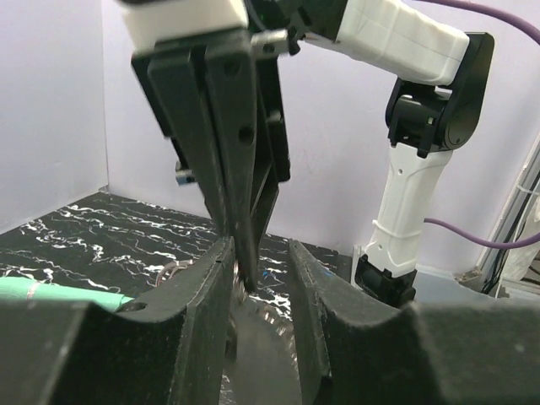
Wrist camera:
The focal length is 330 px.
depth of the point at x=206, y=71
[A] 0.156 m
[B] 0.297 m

[A] 0.156 m

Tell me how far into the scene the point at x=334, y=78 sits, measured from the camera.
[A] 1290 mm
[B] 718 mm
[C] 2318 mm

[B] 718 mm

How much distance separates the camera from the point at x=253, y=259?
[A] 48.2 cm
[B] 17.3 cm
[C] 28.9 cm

[B] 17.3 cm

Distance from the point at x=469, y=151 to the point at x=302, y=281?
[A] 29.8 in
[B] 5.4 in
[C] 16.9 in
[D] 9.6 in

[A] 29.8 in

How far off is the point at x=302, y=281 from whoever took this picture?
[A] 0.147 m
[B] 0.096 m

[B] 0.096 m

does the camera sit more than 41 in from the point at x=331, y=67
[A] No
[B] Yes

[A] No

